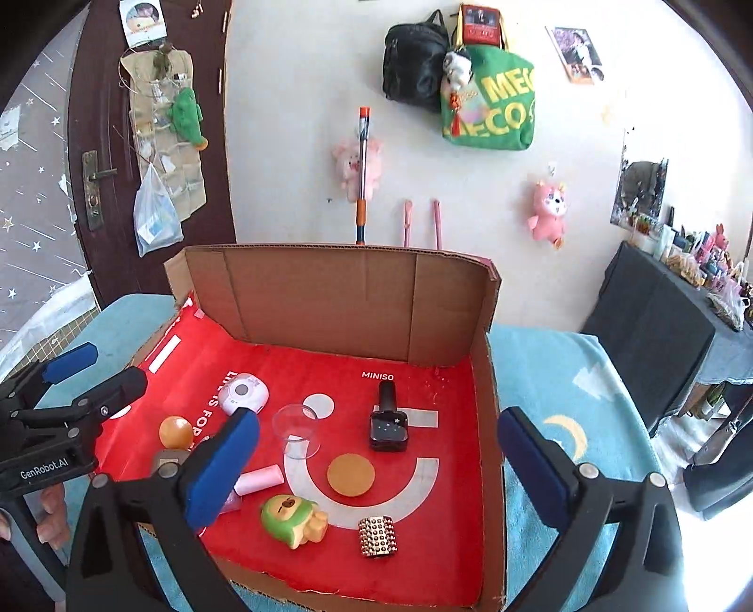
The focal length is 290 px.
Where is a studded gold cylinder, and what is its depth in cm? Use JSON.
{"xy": [377, 537], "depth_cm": 16.0}
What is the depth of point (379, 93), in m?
0.83
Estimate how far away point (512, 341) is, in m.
0.39
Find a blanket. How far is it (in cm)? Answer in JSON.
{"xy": [565, 400], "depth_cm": 28.9}
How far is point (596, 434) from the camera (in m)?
0.24
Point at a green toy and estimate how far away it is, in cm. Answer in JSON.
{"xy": [291, 515], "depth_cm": 16.1}
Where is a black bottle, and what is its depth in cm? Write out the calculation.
Pixel: (388, 419)
Edges: (371, 415), (407, 415)
Size in pixels = 407 - 371 = 36 px
Physical size ~ 3.3 cm
Depth = focal length * physical size / size in pixels = 290 * 3.3 / 36 = 26.6 cm
